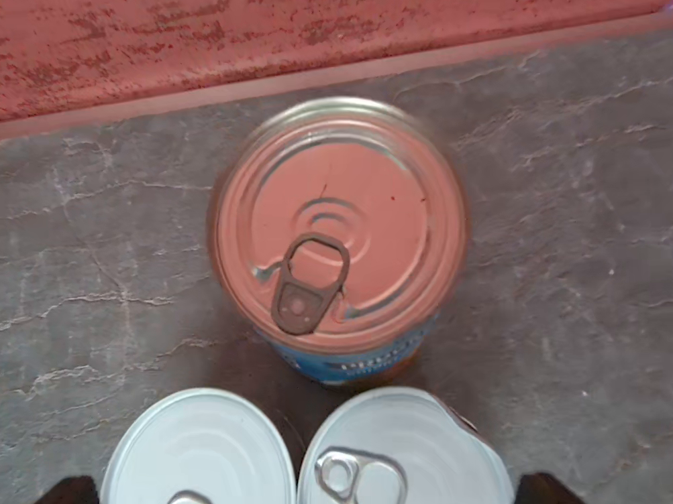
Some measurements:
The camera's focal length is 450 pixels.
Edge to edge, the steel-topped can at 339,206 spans 8 centimetres.
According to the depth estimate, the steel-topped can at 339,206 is 15 centimetres from the camera.
